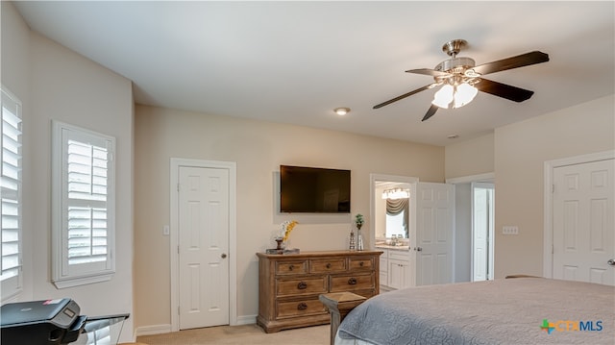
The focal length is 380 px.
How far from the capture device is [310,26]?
2348 millimetres

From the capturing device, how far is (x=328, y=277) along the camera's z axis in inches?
181

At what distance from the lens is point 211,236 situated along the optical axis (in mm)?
4480

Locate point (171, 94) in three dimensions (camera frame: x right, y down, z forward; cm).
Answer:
(-137, -78, 381)

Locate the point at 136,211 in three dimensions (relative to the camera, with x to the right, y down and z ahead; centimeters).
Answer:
(-185, 43, 411)

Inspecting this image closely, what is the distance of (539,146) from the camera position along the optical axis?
14.5 ft

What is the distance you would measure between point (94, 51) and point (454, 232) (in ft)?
17.8

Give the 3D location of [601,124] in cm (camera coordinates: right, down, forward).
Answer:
(295, -48, 381)

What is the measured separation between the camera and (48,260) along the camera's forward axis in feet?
8.20

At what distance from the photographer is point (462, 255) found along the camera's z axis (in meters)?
6.20

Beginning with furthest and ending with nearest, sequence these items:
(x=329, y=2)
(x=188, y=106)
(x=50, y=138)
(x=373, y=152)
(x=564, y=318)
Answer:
1. (x=373, y=152)
2. (x=188, y=106)
3. (x=50, y=138)
4. (x=329, y=2)
5. (x=564, y=318)

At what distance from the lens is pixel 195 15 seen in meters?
2.26

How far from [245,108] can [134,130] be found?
3.94 feet

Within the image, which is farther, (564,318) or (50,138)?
(50,138)

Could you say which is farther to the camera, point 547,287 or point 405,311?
point 547,287

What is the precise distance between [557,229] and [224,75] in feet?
12.7

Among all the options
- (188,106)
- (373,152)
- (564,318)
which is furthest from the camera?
(373,152)

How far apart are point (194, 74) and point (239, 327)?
9.52 ft

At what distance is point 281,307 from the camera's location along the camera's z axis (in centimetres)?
429

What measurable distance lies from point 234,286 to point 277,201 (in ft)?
3.79

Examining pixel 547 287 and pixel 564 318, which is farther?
pixel 547 287

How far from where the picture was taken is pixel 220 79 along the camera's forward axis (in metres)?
3.35

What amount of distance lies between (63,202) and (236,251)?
2260mm
